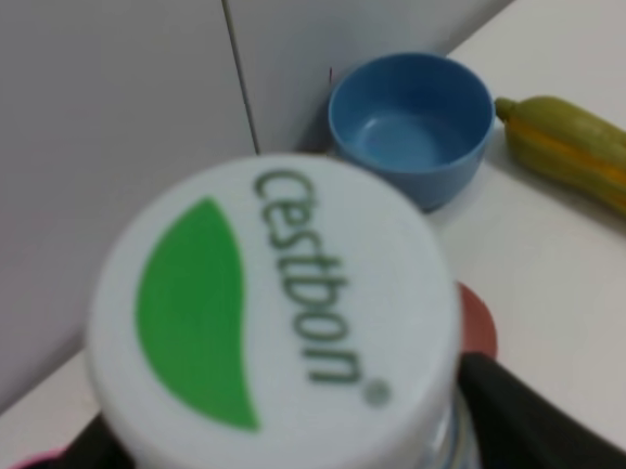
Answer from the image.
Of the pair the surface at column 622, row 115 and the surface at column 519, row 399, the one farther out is the surface at column 622, row 115.
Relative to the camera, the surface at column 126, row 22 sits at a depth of 29.4 centimetres.
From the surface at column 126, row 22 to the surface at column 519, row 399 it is 26.2 centimetres.
